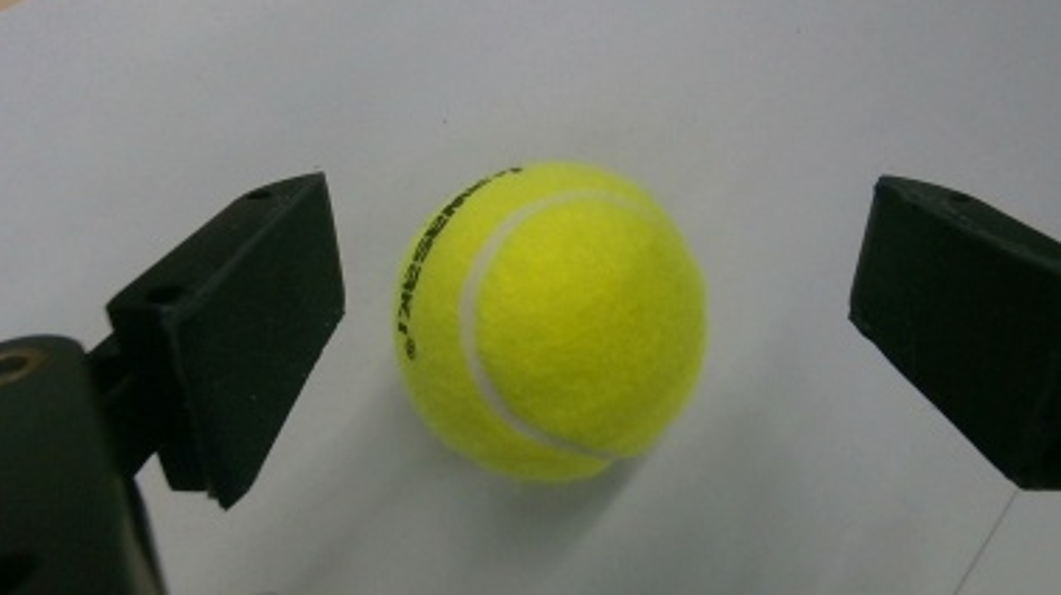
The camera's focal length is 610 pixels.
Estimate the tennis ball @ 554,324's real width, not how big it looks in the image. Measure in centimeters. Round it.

6

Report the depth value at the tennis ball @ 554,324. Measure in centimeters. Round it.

10

